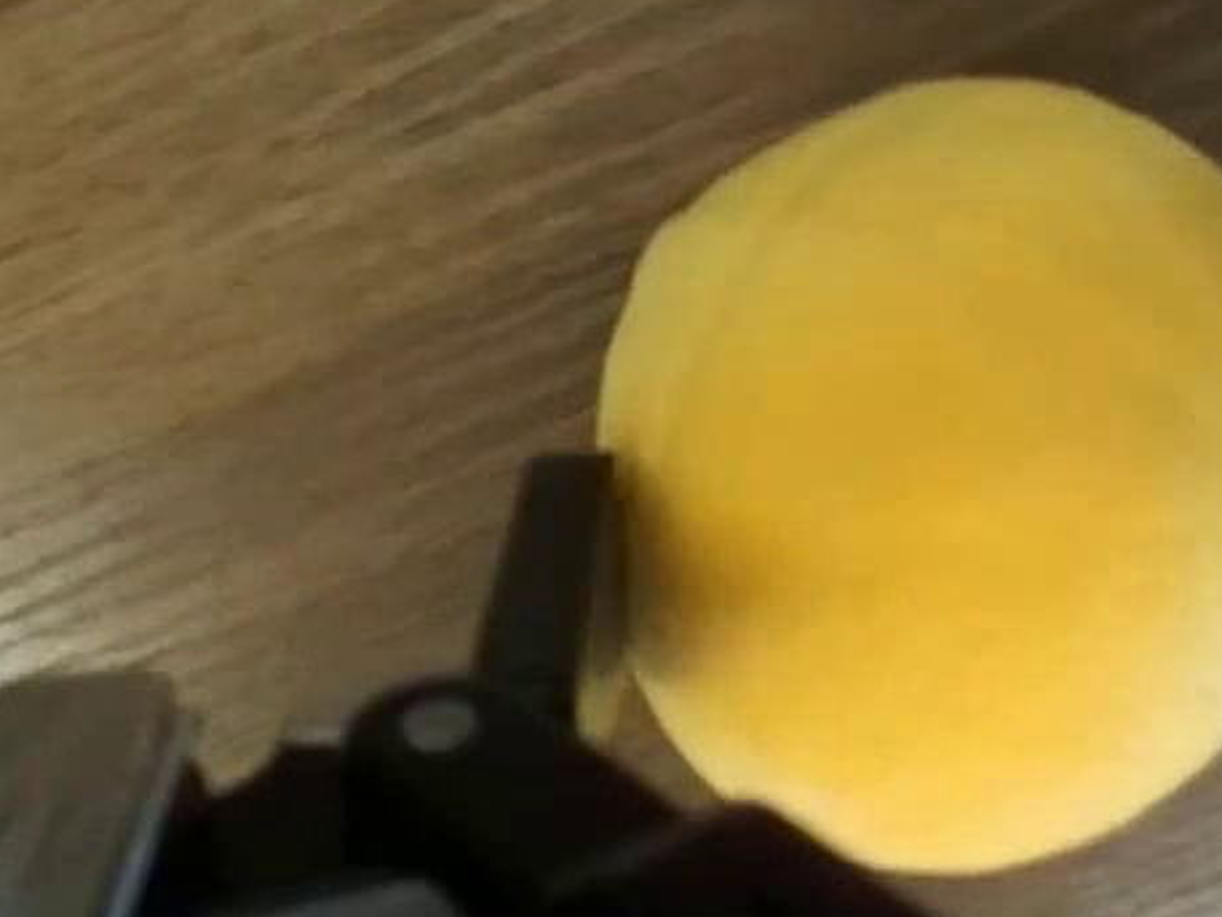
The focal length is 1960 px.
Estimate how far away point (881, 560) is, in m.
0.15
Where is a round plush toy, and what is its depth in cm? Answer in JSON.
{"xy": [971, 410], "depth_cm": 15.5}
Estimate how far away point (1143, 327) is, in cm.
15.7
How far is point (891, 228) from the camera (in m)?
0.16
